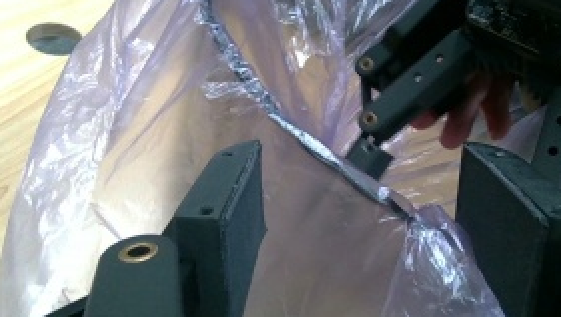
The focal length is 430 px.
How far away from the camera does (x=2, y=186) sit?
340 millimetres

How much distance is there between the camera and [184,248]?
71 millimetres

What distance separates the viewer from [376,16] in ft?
0.81

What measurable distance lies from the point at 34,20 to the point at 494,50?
45.9 centimetres

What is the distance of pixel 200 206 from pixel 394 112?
106mm

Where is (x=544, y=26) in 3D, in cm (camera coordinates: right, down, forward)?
(8.4, -4.2, 13.0)

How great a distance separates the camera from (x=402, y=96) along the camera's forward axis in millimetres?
158

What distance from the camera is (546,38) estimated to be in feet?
0.42

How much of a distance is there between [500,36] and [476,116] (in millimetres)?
53

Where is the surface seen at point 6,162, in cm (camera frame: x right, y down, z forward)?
(-20.9, 0.3, 35.3)

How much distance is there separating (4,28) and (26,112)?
11.1 cm

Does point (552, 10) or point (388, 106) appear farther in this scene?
point (388, 106)

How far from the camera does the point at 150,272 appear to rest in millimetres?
64

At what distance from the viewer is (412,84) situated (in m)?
0.16

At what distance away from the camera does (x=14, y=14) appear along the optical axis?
0.45 meters

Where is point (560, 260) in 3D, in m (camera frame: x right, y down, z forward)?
(0.045, 0.016, 0.065)

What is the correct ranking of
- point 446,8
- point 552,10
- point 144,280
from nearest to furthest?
point 144,280
point 552,10
point 446,8

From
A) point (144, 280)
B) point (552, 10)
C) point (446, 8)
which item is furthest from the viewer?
point (446, 8)

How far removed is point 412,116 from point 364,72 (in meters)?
0.03

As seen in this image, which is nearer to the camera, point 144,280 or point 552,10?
point 144,280

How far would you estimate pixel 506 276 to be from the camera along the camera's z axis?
0.08 metres

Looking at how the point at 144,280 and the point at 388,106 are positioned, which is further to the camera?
the point at 388,106
